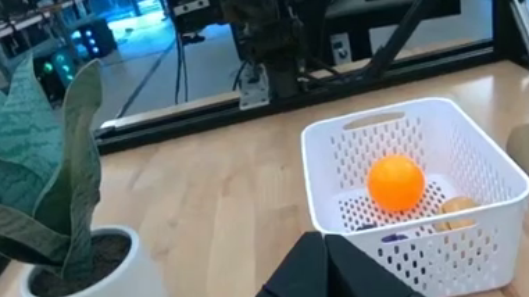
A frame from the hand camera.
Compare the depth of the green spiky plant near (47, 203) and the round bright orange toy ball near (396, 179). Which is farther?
round bright orange toy ball
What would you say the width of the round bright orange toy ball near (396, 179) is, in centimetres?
5.2
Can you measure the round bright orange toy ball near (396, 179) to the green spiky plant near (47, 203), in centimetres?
28.5
